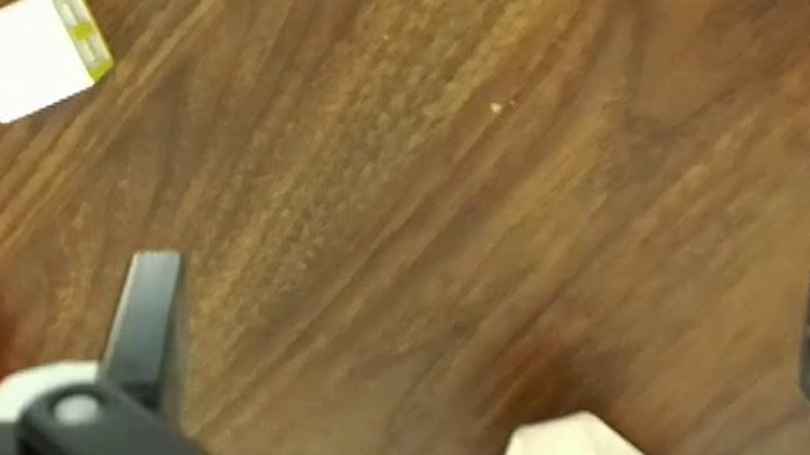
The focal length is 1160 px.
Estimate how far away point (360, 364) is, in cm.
38.1
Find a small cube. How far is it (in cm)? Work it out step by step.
Location: (35, 49)
Opposite edges: (13, 4), (57, 100)
Span in pixels = sqrt((57 - 13)^2 + (100 - 4)^2) = 106 px
Real span: about 3.0 cm
Distance = focal length * real span / span in pixels = 1160 * 3.0 / 106 = 32.8 cm
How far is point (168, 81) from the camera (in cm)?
36.1
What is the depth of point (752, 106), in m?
0.35
